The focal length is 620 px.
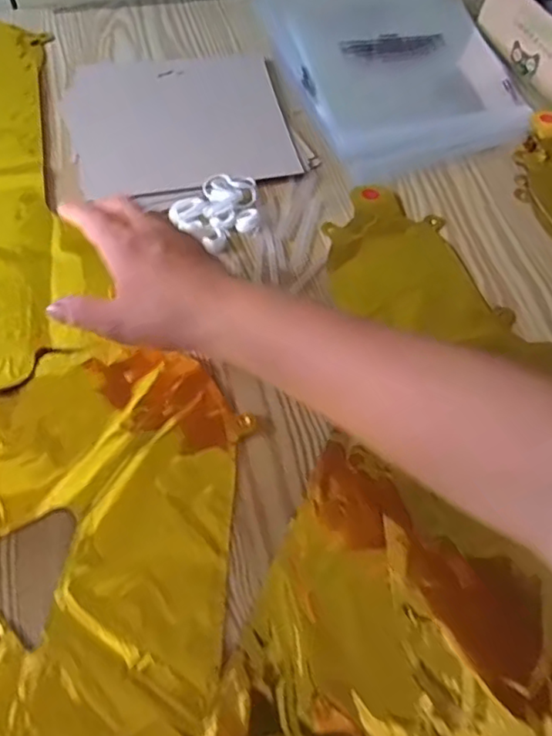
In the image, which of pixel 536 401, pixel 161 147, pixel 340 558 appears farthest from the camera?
pixel 161 147

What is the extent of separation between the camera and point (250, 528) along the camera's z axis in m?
0.405

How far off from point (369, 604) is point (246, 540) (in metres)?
0.083

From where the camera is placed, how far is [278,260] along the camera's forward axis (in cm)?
49.8

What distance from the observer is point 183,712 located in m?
0.359

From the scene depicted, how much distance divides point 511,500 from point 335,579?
0.144m

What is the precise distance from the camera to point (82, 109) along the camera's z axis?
59.3 cm

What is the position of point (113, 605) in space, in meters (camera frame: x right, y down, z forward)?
(-0.097, 0.137, 0.377)

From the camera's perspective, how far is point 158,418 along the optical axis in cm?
42.8

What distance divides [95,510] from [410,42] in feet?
1.867

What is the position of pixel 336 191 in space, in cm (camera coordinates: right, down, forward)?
(5.3, -16.0, 54.1)

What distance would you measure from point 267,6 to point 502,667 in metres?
0.642

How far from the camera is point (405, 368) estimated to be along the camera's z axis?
30.3 centimetres

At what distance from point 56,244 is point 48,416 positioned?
0.152 meters

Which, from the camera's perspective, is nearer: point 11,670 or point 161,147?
point 11,670

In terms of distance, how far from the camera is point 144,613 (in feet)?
1.239

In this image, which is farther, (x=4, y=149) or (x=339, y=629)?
(x=4, y=149)

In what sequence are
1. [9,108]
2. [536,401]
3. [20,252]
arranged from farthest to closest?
[9,108] → [20,252] → [536,401]

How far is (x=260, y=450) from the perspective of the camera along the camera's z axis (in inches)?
16.87

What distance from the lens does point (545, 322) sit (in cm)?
49.9

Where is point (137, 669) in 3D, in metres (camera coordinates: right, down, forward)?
(-0.079, 0.166, 0.365)

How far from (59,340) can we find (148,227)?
124 millimetres

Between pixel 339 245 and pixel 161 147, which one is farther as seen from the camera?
pixel 161 147
